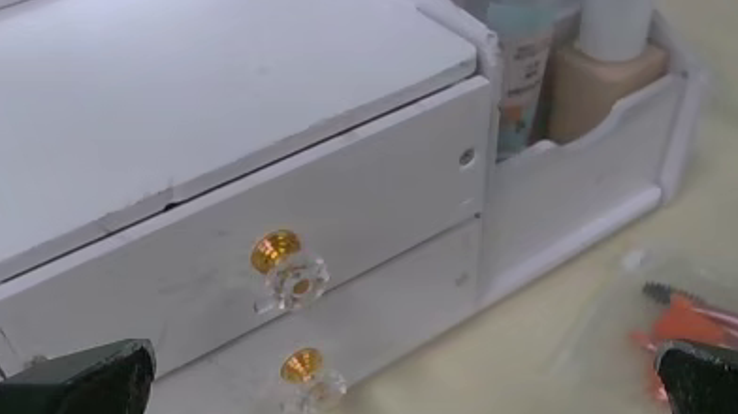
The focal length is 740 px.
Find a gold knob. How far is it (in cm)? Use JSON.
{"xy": [277, 243], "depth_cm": 20.9}
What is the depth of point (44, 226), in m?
0.18
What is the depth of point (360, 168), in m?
0.21
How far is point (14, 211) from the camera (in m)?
0.19
